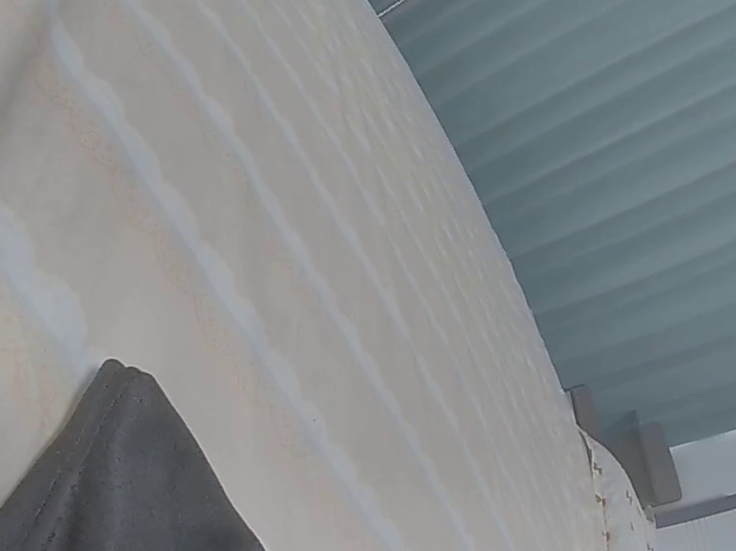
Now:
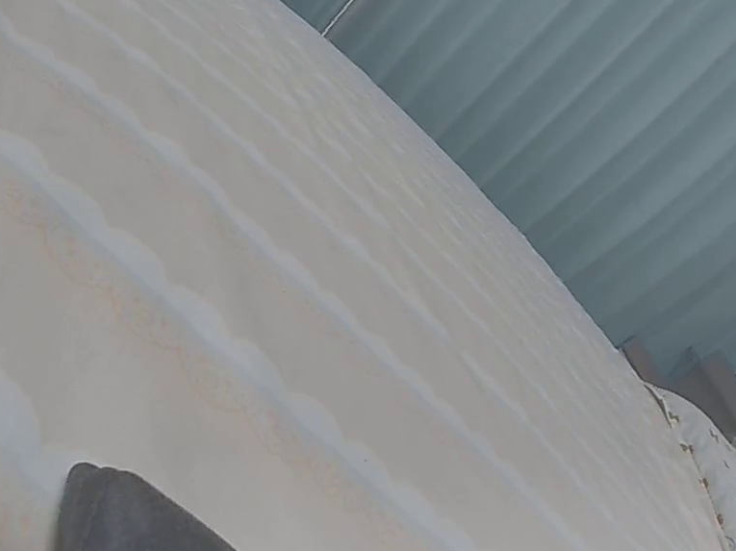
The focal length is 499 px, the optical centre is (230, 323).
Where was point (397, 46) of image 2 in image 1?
[446, 48]
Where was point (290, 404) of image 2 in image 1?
[267, 359]
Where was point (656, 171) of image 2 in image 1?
[652, 241]
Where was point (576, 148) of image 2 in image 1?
[585, 196]
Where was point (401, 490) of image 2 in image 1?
[335, 451]
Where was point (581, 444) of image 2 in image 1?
[498, 463]
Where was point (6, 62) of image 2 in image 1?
[100, 4]
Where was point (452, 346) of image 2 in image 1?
[410, 347]
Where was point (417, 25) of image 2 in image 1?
[472, 34]
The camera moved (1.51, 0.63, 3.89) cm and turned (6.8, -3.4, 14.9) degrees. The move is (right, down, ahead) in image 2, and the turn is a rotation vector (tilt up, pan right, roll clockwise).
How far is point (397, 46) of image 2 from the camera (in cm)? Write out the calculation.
Same point in image 1: (446, 48)
Lens distortion: too large to triangulate
Depth ≈ 114.8 cm
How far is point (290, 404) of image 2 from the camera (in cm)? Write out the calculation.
Same point in image 1: (267, 359)
Lens distortion: small
Without the rotation = (267, 359) rotated by (-6.8, 3.4, -14.9) degrees = (313, 404)
Shift in x = 313 − 290 = 23 px
Pixels from centre = 313 − 230 = 83 px
Depth = (focal length × move right − pixels from centre × move ahead) ÷ shift = (499 × 1.51 − 83 × 3.89) ÷ 23 = (753.49 − 322.87) ÷ 23 = 430.62 ÷ 23 = 18.7 cm
